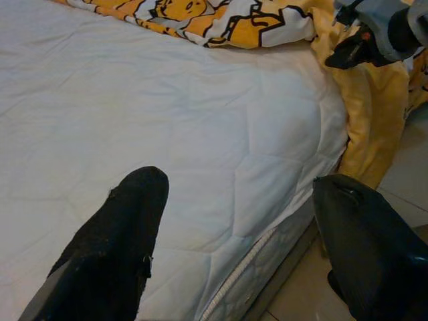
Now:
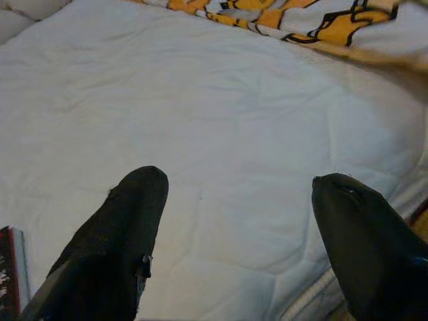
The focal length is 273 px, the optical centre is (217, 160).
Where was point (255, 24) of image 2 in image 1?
[183, 31]
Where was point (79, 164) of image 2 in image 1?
[15, 175]
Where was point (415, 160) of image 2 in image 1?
[316, 147]
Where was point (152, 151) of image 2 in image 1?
[92, 156]
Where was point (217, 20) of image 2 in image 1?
[146, 26]
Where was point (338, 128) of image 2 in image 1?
[255, 124]
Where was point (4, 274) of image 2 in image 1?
out of view
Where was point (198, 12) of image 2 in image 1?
[128, 18]
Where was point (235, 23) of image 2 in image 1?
[164, 31]
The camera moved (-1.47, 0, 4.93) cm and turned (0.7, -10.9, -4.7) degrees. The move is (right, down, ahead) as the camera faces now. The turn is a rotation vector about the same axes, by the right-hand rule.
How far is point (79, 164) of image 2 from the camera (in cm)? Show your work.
In image 1: (15, 175)
Lens distortion: small
Corrected for the turn = (15, 175) rotated by (-0.7, 10.9, 4.7) degrees = (86, 164)
Shift in x = 86 - 79 = 7 px, too small to triangulate
Estimated depth: about 42.6 cm
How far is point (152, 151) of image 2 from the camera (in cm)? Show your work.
In image 1: (92, 156)
Lens distortion: small
Corrected for the turn = (92, 156) rotated by (-0.7, 10.9, 4.7) degrees = (151, 152)
Shift in x = 151 - 152 = -1 px, too small to triangulate
Estimated depth: about 40.0 cm
